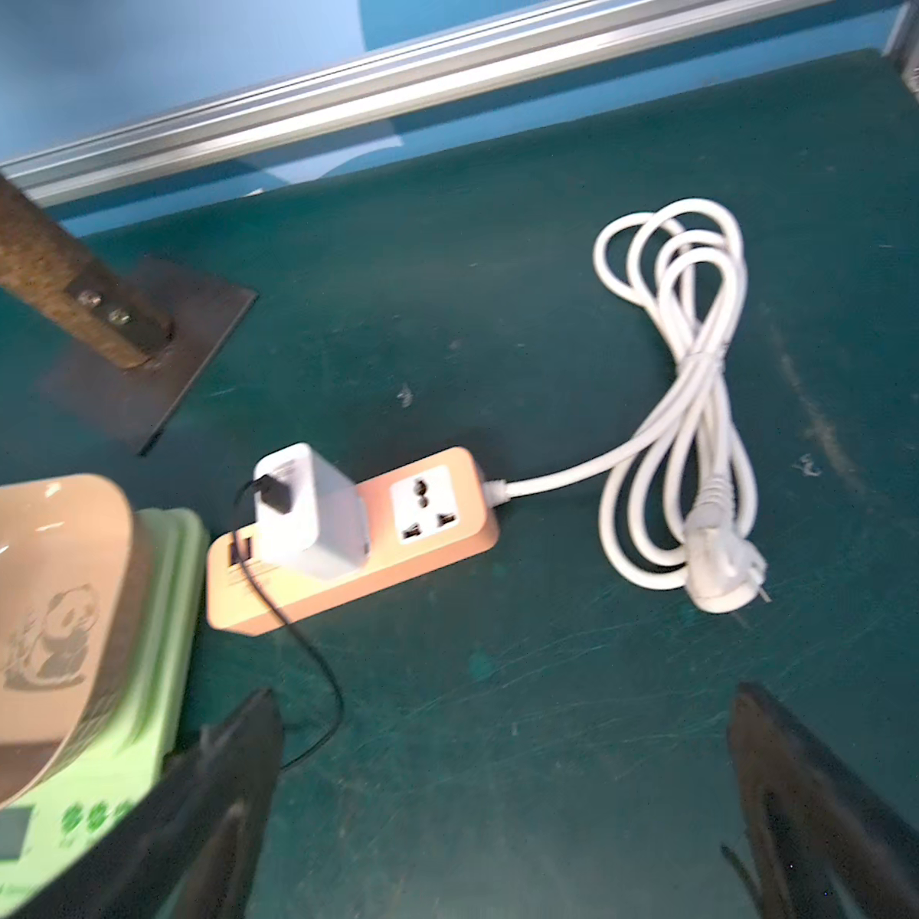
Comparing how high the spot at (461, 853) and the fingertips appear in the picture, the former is lower.
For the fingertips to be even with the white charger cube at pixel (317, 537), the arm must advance 13 cm.
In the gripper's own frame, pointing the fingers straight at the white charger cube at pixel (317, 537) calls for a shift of 8 cm left and 6 cm down.
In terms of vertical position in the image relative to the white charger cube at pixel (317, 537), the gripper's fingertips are further down.
